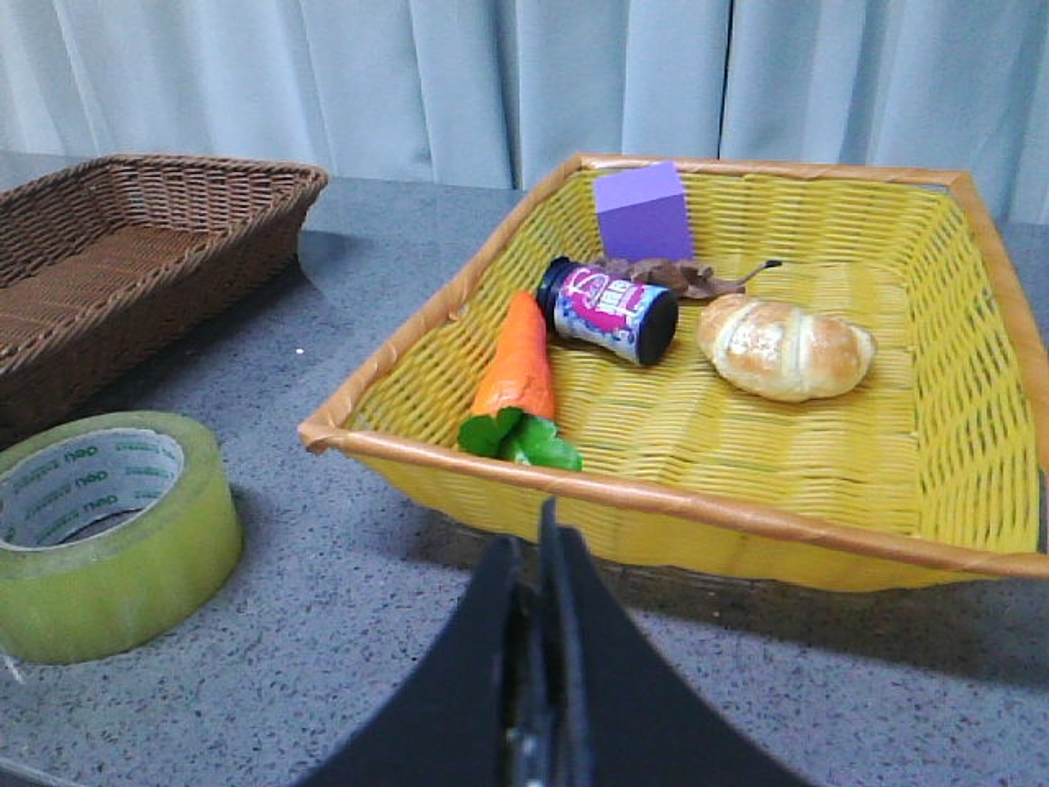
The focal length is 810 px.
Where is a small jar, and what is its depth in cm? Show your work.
Pixel: (613, 312)
Opposite edges: (539, 284), (673, 333)
Span in the image = sqrt((673 - 539)^2 + (333 - 284)^2) = 143 px
True span: about 8.8 cm
Depth = focal length * true span / span in the image = 810 * 8.8 / 143 = 49.8 cm
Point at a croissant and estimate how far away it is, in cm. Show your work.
Pixel: (784, 353)
Opposite edges: (699, 328), (863, 375)
Span in the image = sqrt((863 - 699)^2 + (375 - 328)^2) = 171 px
True span: about 9.0 cm
Depth = focal length * true span / span in the image = 810 * 9.0 / 171 = 42.6 cm
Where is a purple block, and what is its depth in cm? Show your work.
Pixel: (643, 213)
Opposite edges: (599, 224), (686, 208)
Span in the image = sqrt((686 - 599)^2 + (224 - 208)^2) = 88 px
True span: about 5.8 cm
Depth = focal length * true span / span in the image = 810 * 5.8 / 88 = 53.4 cm
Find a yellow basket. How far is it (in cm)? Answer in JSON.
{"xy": [902, 482], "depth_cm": 38.5}
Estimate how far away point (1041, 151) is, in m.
0.649
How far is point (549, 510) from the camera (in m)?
0.168
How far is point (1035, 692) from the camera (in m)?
0.297
